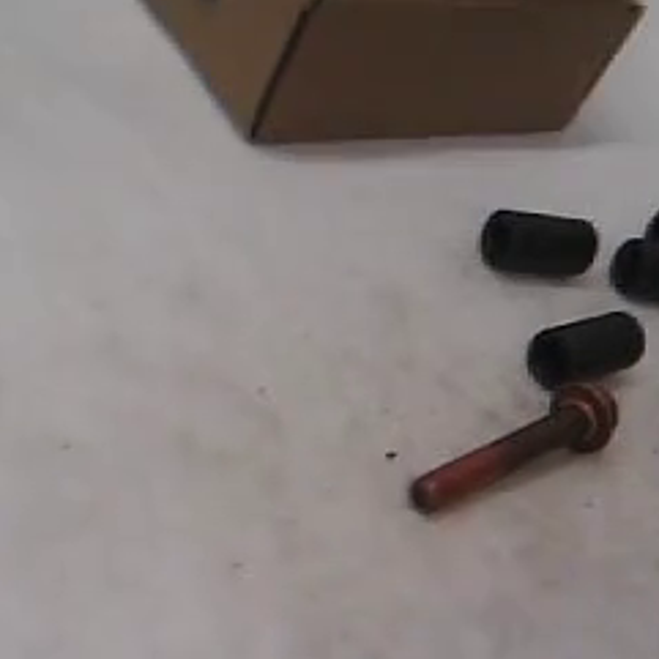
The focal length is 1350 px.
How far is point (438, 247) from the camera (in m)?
0.410
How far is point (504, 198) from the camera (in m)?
0.445
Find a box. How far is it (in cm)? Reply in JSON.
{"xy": [356, 4], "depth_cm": 38.0}
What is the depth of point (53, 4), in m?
0.411
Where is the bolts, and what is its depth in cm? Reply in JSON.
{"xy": [518, 458], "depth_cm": 35.1}
